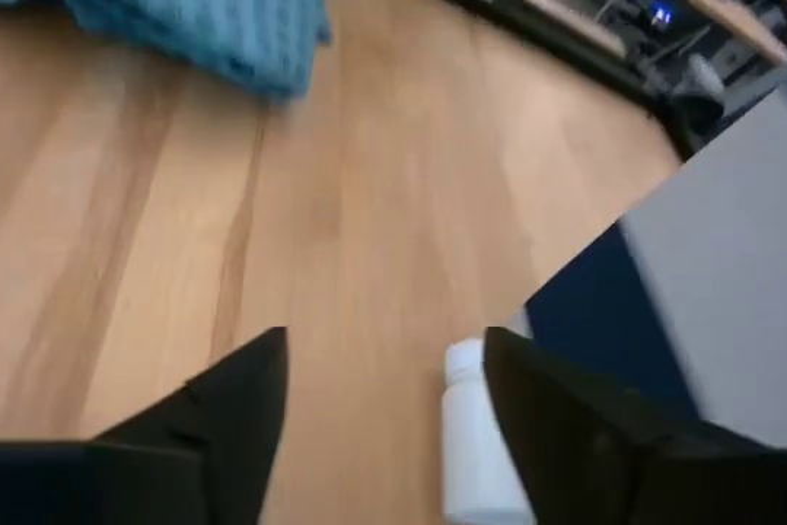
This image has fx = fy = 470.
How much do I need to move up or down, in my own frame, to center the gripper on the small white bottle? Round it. Down 9cm.
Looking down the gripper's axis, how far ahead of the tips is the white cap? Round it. ~10cm.
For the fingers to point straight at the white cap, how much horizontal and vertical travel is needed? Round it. Right 5cm; down 6cm.
